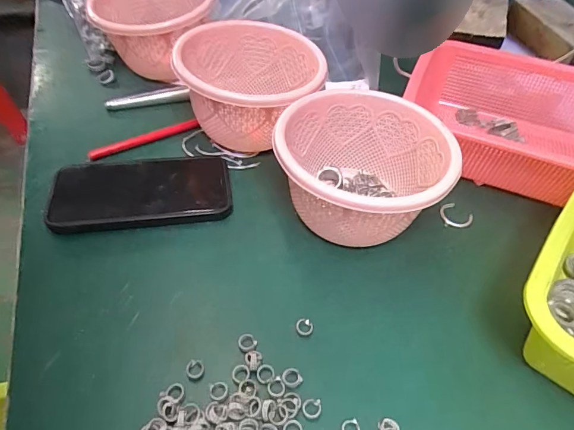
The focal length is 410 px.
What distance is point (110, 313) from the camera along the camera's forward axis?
0.308 meters

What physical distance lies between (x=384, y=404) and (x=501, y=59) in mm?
410

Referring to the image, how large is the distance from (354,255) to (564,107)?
0.355 m

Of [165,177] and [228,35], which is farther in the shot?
[228,35]

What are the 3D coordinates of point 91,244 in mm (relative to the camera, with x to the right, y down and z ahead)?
(-167, 25, 351)

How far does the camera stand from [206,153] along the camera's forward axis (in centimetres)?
43.4

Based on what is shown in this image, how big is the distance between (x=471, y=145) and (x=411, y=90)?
0.103 metres

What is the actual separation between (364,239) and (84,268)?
23.2cm

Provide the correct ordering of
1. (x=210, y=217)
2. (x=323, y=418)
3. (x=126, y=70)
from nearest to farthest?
(x=323, y=418) → (x=210, y=217) → (x=126, y=70)

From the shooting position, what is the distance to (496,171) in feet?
1.340

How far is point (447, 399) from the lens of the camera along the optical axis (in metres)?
0.282

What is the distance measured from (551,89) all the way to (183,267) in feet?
1.544

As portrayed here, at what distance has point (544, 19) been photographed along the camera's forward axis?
2.032 ft

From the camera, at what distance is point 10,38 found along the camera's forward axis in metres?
1.210

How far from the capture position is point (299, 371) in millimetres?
289

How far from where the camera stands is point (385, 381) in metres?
0.291

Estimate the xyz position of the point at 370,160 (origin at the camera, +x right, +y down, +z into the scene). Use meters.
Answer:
(0.085, -0.056, 0.417)

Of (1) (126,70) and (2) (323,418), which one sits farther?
(1) (126,70)

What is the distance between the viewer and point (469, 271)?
363 mm

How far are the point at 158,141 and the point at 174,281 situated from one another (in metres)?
0.178

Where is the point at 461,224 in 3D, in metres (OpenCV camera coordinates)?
(0.169, 0.009, 0.395)

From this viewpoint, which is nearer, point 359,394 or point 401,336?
point 359,394

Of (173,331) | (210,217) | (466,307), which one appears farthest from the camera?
(210,217)
